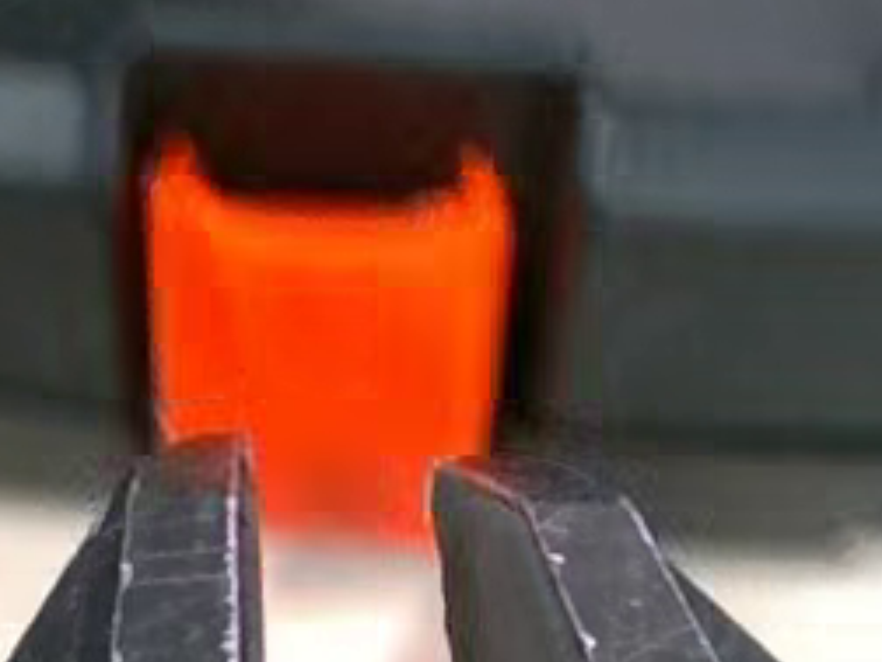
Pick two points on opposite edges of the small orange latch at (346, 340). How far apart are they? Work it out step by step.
Actual span ≈ 3.0 cm
Opposite edges: (152, 332), (502, 348)
Apparent span = sqrt((502 - 152)^2 + (348 - 332)^2) = 350 px
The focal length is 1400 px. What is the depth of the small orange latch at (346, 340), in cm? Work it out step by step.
Depth = focal length * actual span / apparent span = 1400 * 3.0 / 350 = 12.0 cm
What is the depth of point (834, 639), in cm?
15.2
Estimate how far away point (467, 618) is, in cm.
9.8
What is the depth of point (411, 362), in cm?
11.4
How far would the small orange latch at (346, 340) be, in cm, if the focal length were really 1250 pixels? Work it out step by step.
Depth = focal length * actual span / apparent span = 1250 * 3.0 / 350 = 10.7 cm
